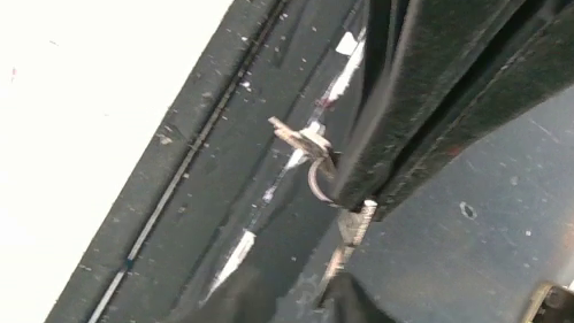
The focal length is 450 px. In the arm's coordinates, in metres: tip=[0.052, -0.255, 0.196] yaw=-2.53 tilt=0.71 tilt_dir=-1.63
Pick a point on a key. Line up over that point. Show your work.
Key: pixel (353, 223)
Where the gripper would land: (175, 171)
Gap right in the image ≈ 0.010 m
Gap up in the image ≈ 0.023 m, ignoring height (the point only appears below the landing spot because of the viewpoint)
Image right, in the arm's axes = (cos(yaw), sin(yaw)) = (cos(-2.53), sin(-2.53)) = (-0.819, -0.574)
Image up, in the arm's axes = (-sin(yaw), cos(yaw)) = (0.574, -0.819)
Move = gap right × image right + gap up × image up = 0.010 × (-0.819, -0.574) + 0.023 × (0.574, -0.819) = (0.005, -0.025) m
Goal = tip + move = (0.052, -0.255) + (0.005, -0.025) = (0.057, -0.280) m
Distance to move = √(0.005² + (-0.025)²) = 0.025 m
Lined up before moving (within 0.02 m)? 0.025 ≥ 0.02, so no
